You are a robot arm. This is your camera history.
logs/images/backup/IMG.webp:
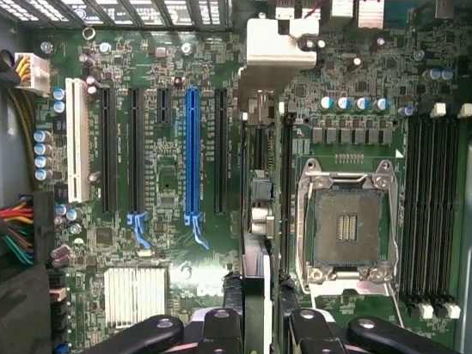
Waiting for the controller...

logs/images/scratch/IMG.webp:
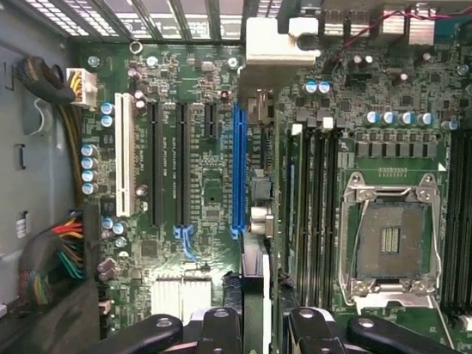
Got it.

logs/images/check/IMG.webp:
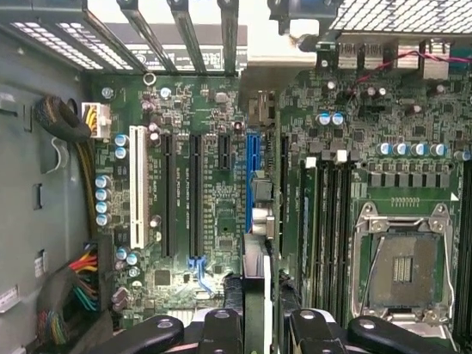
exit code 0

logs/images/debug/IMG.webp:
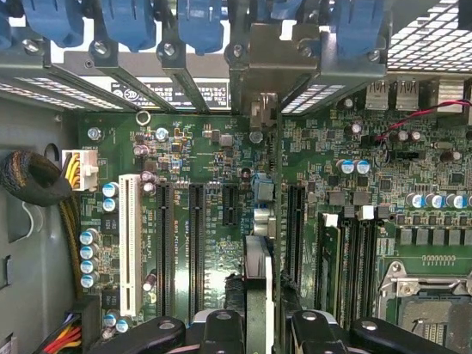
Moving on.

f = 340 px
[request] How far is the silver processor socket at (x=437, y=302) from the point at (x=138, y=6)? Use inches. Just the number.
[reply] 9.4
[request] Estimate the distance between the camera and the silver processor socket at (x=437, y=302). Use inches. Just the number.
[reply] 8.5
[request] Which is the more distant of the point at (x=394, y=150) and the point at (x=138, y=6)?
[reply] point at (x=394, y=150)
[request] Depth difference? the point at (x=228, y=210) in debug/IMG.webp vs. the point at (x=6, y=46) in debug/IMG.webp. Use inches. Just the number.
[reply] 4.5
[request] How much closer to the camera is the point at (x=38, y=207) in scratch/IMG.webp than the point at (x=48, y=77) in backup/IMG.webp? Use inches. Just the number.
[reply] 1.3
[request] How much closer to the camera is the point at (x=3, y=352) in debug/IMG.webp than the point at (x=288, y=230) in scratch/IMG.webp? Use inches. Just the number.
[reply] 3.8
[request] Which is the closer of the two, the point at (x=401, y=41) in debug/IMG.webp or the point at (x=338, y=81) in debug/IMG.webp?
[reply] point at (x=338, y=81) in debug/IMG.webp
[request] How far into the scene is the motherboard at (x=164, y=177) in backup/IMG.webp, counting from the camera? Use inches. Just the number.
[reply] 9.8
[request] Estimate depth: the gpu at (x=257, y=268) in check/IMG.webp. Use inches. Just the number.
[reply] 5.3
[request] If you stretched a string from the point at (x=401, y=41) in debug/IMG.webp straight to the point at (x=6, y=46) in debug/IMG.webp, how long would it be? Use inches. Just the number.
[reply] 5.3
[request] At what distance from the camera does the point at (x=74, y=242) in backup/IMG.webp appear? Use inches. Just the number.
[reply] 9.9
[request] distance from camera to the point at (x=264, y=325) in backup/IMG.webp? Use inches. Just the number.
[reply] 4.9
